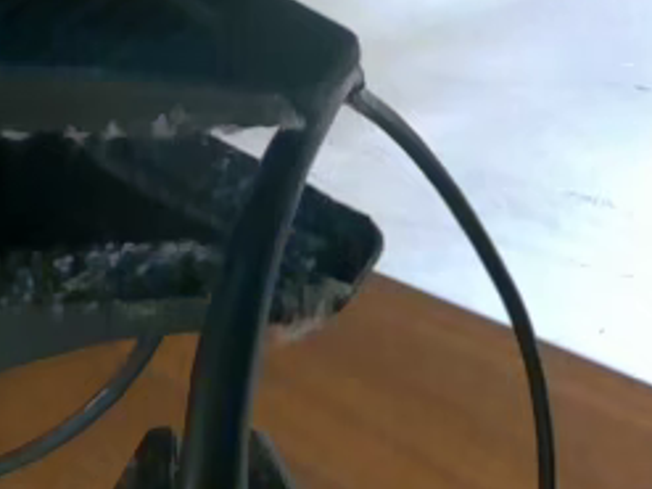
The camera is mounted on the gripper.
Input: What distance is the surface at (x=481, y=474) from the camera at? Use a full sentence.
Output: The surface at (x=481, y=474) sits 535 millimetres from the camera.
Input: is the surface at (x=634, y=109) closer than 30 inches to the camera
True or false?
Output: true
